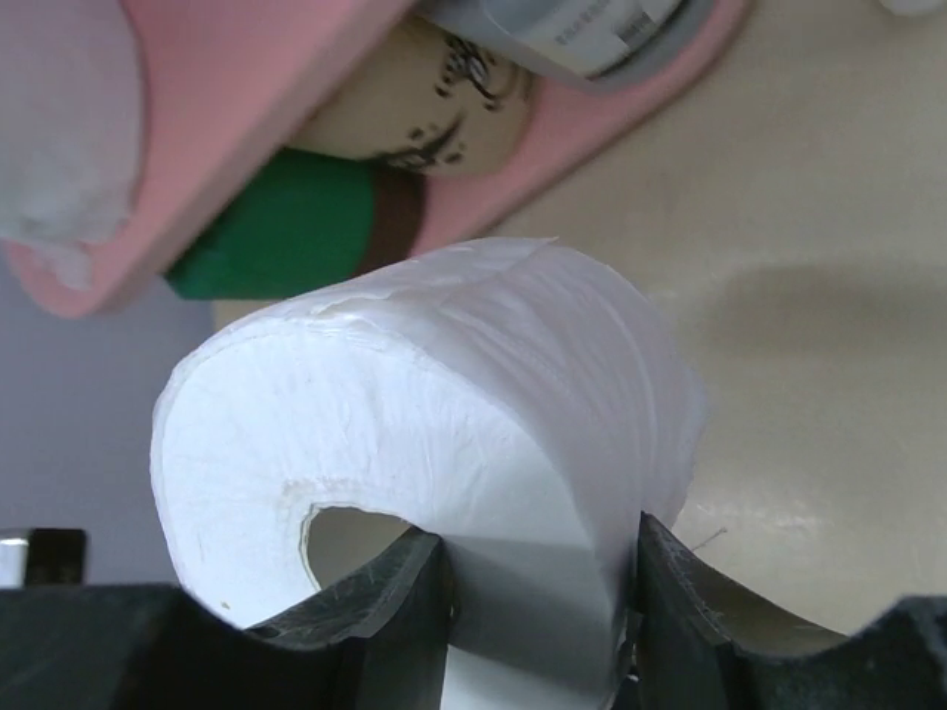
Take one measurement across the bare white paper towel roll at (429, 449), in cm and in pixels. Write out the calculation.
Physical size ≈ 9.5 cm
Edges: (184, 362), (636, 524)
Size in pixels = √((636 − 184)² + (524 − 362)²) = 480 px
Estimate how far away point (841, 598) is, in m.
0.314
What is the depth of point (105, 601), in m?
0.033
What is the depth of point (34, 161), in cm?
23.3
